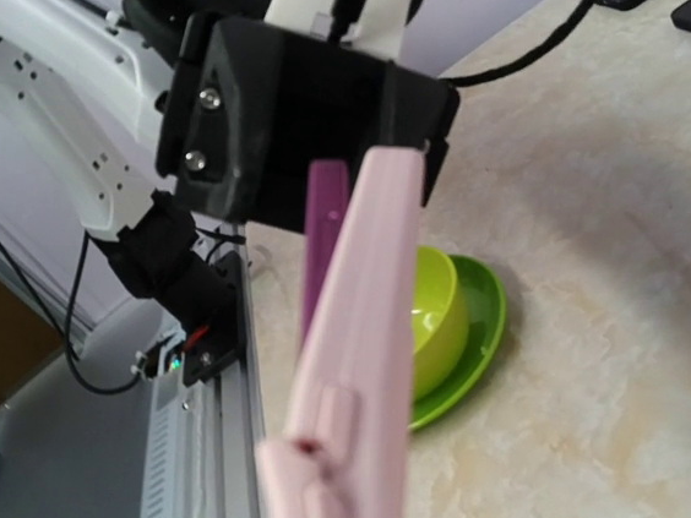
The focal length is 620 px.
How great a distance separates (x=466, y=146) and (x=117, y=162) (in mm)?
315

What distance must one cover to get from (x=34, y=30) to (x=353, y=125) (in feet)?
0.803

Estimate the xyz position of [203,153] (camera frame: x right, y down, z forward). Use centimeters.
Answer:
(-4.6, -3.5, 20.0)

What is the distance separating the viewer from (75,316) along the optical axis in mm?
843

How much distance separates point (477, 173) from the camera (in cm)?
52.9

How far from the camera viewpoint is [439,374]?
1.150ft

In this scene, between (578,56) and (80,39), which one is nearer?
(80,39)

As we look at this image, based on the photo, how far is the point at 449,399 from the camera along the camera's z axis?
34.2 centimetres

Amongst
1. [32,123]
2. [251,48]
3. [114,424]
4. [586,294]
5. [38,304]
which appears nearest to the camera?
[251,48]

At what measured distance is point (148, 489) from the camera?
48.5 cm

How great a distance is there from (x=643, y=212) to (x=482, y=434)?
0.573 ft

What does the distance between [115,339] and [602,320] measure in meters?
0.619

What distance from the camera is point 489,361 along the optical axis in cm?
34.8

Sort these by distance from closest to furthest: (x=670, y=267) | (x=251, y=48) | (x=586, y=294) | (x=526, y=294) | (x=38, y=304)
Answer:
(x=251, y=48) → (x=670, y=267) → (x=586, y=294) → (x=526, y=294) → (x=38, y=304)

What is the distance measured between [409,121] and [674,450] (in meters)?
0.198

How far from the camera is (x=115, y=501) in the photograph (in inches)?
19.71

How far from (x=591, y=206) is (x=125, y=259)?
394mm

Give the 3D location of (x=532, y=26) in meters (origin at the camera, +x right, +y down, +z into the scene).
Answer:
(0.215, -0.268, 0.680)

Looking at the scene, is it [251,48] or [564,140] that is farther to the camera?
[564,140]

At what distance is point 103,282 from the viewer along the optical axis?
83.0cm

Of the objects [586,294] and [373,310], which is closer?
[373,310]

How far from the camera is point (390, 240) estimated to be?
9.6 centimetres

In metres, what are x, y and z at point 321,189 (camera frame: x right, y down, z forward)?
(-0.005, -0.014, 0.125)
